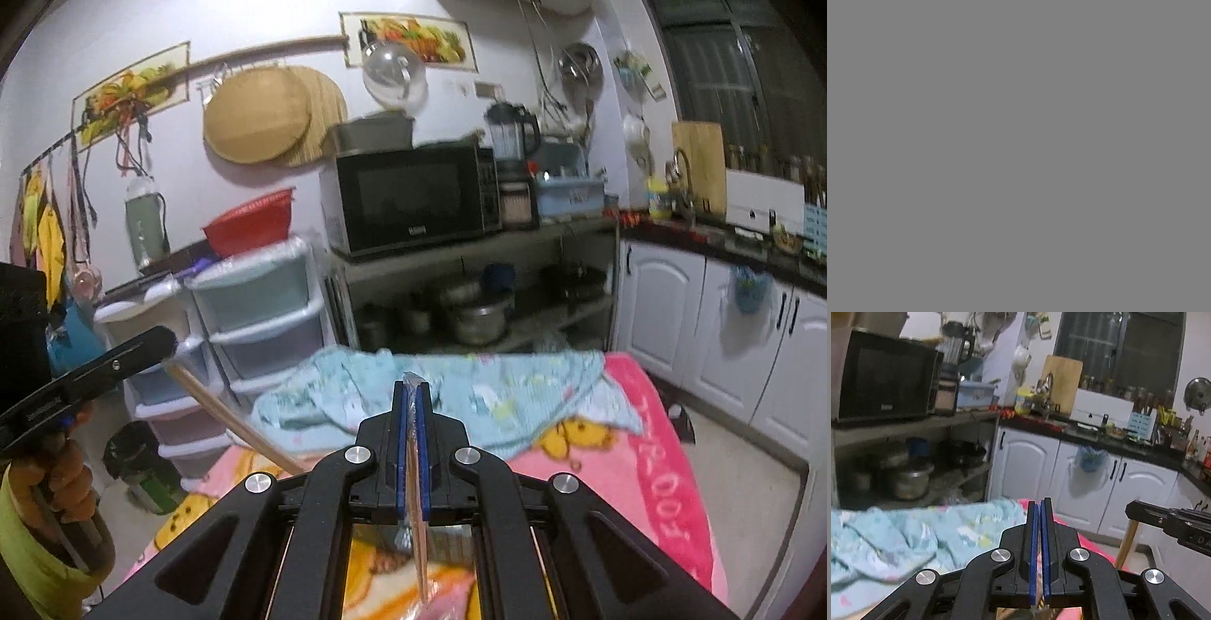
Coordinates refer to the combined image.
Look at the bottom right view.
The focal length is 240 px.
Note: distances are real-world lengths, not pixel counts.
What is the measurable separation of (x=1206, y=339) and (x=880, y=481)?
102.23 inches

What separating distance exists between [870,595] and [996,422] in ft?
4.400

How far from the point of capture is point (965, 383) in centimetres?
114.9

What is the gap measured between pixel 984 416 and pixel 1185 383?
5.517 ft

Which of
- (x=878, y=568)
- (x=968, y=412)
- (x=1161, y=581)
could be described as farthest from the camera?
(x=968, y=412)

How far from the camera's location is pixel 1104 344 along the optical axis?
1889 millimetres

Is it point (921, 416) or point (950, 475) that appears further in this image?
point (950, 475)

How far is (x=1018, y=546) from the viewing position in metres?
0.090

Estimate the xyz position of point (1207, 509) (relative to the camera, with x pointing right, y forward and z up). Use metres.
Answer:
(0.890, 0.872, -0.223)

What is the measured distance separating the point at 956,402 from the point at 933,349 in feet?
1.086

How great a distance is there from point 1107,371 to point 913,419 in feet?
5.698

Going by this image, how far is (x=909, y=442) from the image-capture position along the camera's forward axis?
1082 millimetres

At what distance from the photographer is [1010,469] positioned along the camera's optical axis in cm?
164.8

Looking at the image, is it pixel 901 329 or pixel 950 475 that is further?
pixel 950 475

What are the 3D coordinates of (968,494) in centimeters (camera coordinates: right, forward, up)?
(-34.8, 154.9, -18.9)

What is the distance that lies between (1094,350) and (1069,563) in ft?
7.391

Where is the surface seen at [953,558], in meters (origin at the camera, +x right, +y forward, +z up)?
(-0.146, 0.476, -0.202)

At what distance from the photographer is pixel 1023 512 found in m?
0.765

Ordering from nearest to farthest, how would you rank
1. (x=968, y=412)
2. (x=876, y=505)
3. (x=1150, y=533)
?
(x=876, y=505) < (x=968, y=412) < (x=1150, y=533)

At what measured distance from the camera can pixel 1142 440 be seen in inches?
68.63

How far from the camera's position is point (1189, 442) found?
63.29 inches

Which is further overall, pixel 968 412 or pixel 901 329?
pixel 968 412

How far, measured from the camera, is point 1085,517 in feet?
5.165
